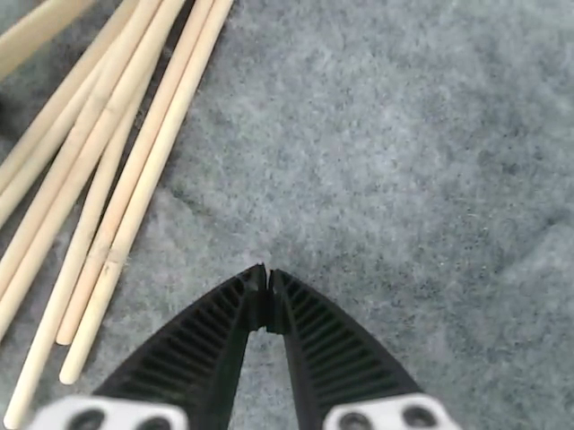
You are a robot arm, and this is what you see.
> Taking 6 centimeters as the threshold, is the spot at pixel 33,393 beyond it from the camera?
Yes.
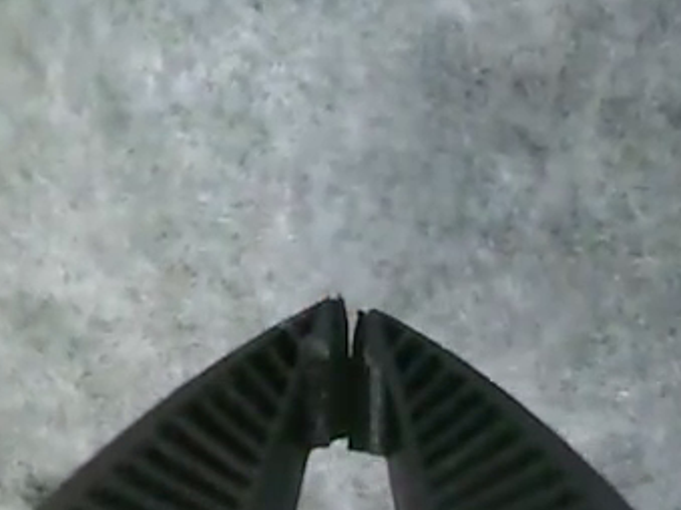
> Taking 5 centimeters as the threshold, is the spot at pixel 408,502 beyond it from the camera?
Yes.
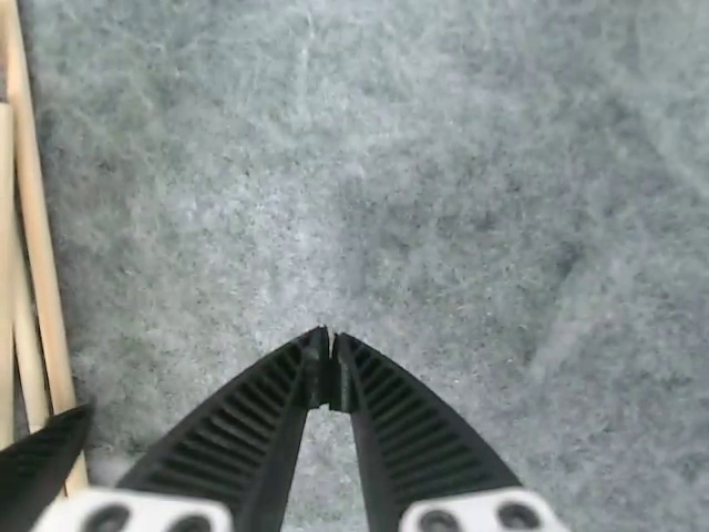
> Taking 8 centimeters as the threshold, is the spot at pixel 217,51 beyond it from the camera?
Yes.
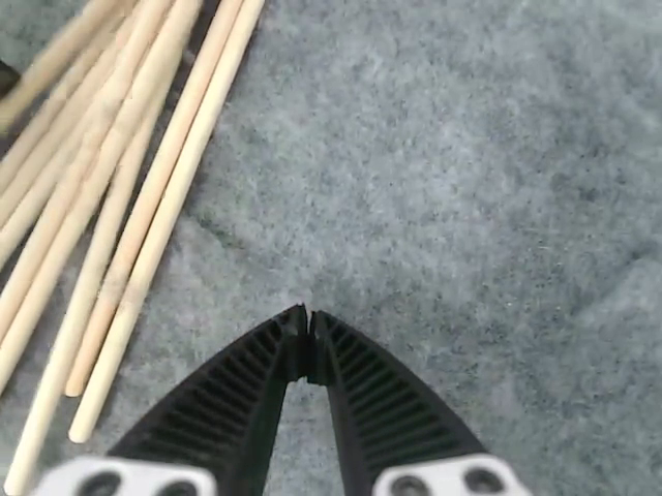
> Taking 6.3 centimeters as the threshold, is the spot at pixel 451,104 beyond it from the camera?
Yes.
